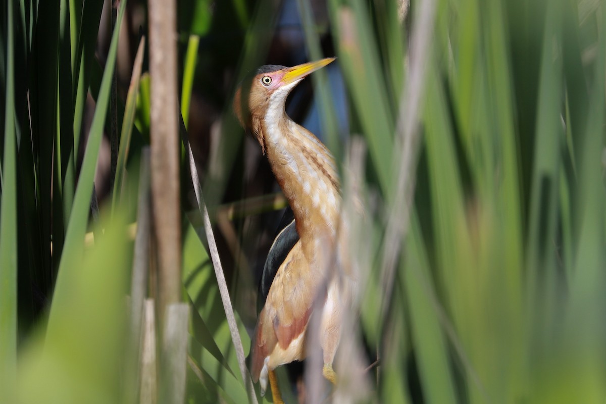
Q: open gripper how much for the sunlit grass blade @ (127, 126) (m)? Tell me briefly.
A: roughly 0.008 m
